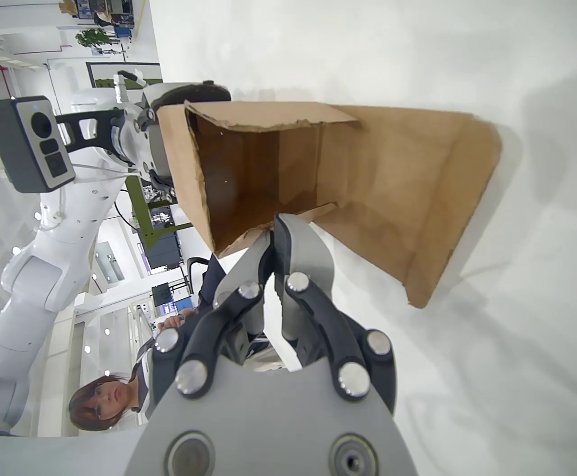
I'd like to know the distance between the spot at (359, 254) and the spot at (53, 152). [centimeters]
23.2 cm.
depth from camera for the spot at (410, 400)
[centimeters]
13.2 cm.
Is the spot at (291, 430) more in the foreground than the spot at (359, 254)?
Yes.
